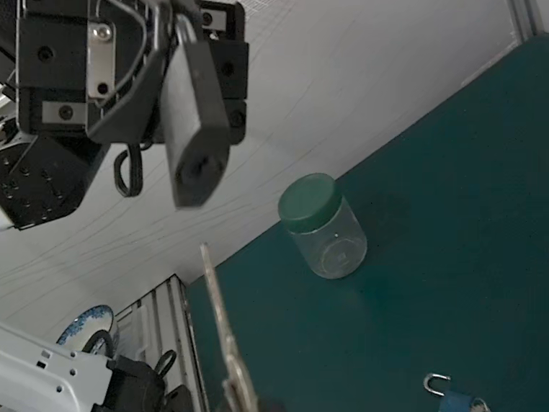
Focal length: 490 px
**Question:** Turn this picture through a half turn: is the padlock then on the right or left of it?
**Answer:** left

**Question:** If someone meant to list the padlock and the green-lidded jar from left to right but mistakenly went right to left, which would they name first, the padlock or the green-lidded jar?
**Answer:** the padlock

